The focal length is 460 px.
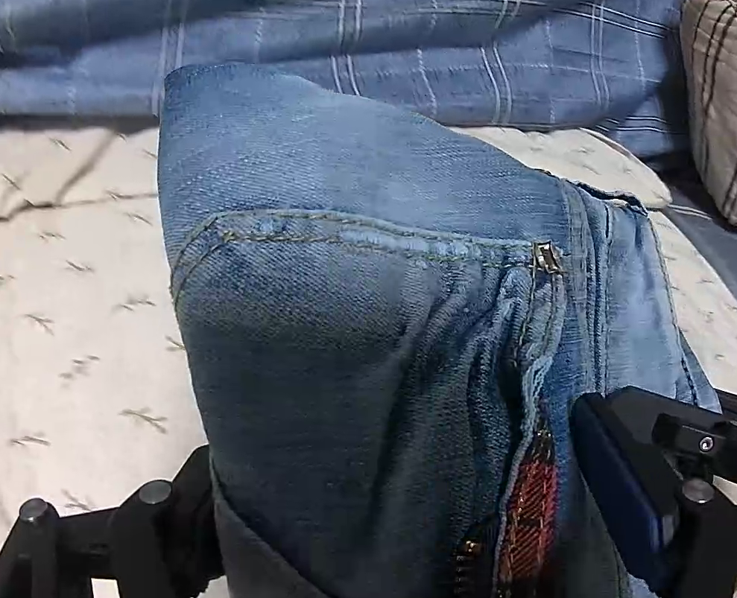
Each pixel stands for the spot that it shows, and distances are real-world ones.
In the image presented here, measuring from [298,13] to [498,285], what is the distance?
35.6cm

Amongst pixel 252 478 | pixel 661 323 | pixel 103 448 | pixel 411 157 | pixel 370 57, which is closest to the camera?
pixel 252 478

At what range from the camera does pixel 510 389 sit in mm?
101

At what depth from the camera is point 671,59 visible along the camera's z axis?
46.2 centimetres

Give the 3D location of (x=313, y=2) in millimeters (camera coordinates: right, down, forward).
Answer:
(-56, -261, 344)

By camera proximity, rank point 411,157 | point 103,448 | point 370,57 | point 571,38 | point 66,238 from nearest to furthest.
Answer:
1. point 411,157
2. point 103,448
3. point 66,238
4. point 370,57
5. point 571,38

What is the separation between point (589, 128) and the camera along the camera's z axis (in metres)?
0.48

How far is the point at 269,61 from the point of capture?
1.176 feet

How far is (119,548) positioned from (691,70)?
661 millimetres

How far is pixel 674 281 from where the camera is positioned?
361mm

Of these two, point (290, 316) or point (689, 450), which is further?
point (689, 450)

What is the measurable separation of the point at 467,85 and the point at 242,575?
43.6 centimetres

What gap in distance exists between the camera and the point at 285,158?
10.9cm

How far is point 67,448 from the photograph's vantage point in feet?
0.62

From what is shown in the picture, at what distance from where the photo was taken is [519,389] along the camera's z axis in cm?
10.1

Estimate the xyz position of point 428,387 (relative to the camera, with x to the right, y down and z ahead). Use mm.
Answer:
(13, 19, 97)

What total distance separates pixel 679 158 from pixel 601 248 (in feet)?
1.88

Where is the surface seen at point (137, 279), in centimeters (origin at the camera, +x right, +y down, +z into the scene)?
(-14.6, -1.1, 26.3)

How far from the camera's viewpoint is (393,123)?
0.415 ft

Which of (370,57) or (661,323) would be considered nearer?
(661,323)

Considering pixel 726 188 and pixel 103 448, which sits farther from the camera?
pixel 726 188

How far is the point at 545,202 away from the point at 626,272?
43mm

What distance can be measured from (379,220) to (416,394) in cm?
4.0
